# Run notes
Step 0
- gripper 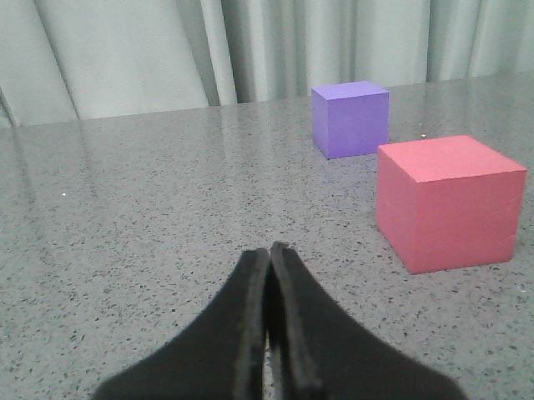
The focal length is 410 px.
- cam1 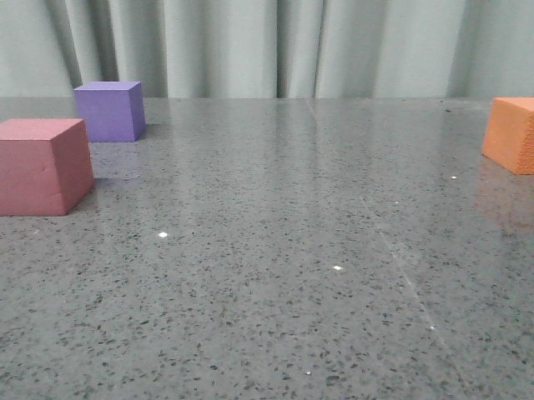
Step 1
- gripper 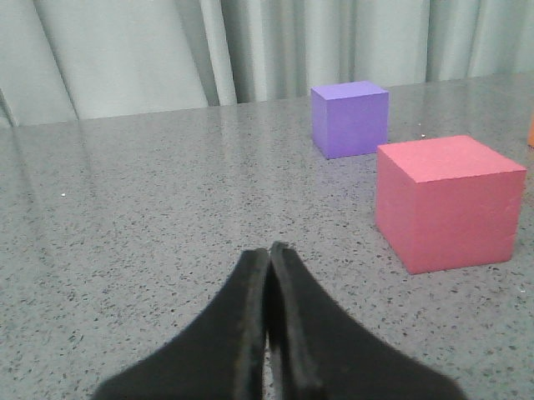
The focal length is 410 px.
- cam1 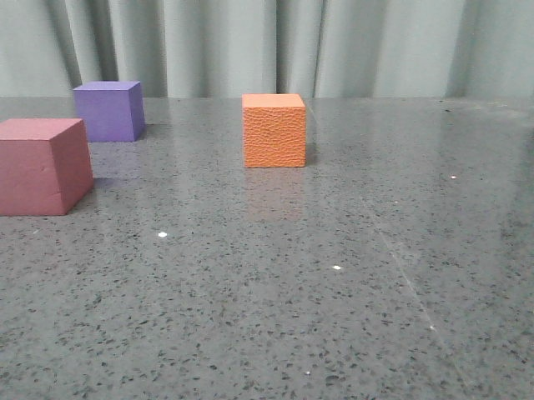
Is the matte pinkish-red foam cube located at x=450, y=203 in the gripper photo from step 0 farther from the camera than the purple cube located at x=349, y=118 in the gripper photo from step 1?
no
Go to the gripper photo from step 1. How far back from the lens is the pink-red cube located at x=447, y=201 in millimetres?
217
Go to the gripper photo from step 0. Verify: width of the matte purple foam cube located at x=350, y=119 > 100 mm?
no
